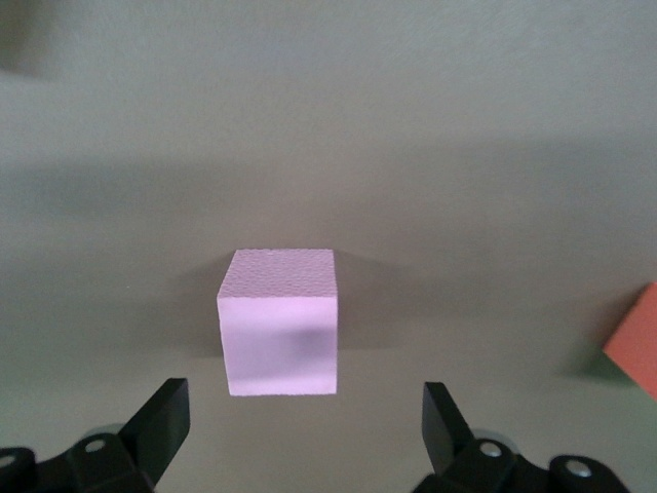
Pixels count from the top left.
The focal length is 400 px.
Operator: For this image, is point <624, 242> less than 39 centimeters away from the camera?
Robot: yes
Operator: Judging from the image, how far is point <573, 134> from point <297, 188>? Reply in plain English.
Robot: That's roughly 16.0 centimeters.
Operator: Which object, point <573, 134> or point <620, 374>, has more distance to the camera? Reply in plain English.
Robot: Point <620, 374>, by depth.
Operator: Which has the larger depth value, point <642, 214> or point <252, 66>? Reply in plain English.
Robot: Point <642, 214> is the more distant one.
Operator: How far away does point <297, 188> sit from the point where this was shot? Reply in plain English.
Robot: 22.7 centimeters from the camera.
Operator: Not the pixel distance, the real one: how far is point <624, 242> from point <252, 66>? Reply in plain English.
Robot: They're about 25.1 centimeters apart.
Operator: What's the distance between point <383, 257> and point <620, 374>? Reply in plain English.
Robot: Looks like 21.3 centimeters.
